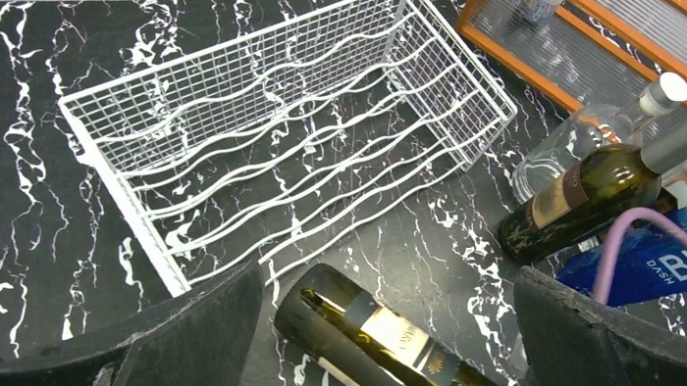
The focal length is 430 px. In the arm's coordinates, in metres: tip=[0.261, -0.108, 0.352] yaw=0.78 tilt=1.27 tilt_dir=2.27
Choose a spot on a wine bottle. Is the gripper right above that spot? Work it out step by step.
Wine bottle: at (603, 123)
Where the gripper would land: (321, 333)
Error right in the image ≈ 0.282 m
Error up in the image ≈ 0.224 m
Image right, in the arm's axes = (cos(yaw), sin(yaw)) = (cos(0.78), sin(0.78)) = (0.711, 0.703)
Image up, in the arm's axes = (-sin(yaw), cos(yaw)) = (-0.703, 0.711)
Move = error right × image right + error up × image up = 0.282 × (0.711, 0.703) + 0.224 × (-0.703, 0.711) = (0.043, 0.358) m
Goal = tip + move = (0.261, -0.108) + (0.043, 0.358) = (0.304, 0.250) m
Distance to move = √(0.043² + 0.358²) = 0.361 m
Lined up (within 0.02 m)? 0.361 ≥ 0.02, so no
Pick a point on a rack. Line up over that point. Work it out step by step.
Rack: at (262, 141)
Where the gripper would land: (321, 333)
Error right in the image ≈ -0.076 m
Error up in the image ≈ 0.243 m
Image right, in the arm's axes = (cos(yaw), sin(yaw)) = (cos(0.78), sin(0.78)) = (0.711, 0.703)
Image up, in the arm's axes = (-sin(yaw), cos(yaw)) = (-0.703, 0.711)
Move = error right × image right + error up × image up = -0.076 × (0.711, 0.703) + 0.243 × (-0.703, 0.711) = (-0.225, 0.119) m
Goal = tip + move = (0.261, -0.108) + (-0.225, 0.119) = (0.036, 0.011) m
Distance to move = √((-0.225)² + 0.119²) = 0.255 m
Lined up already (within 0.02 m)? 0.255 ≥ 0.02, so no
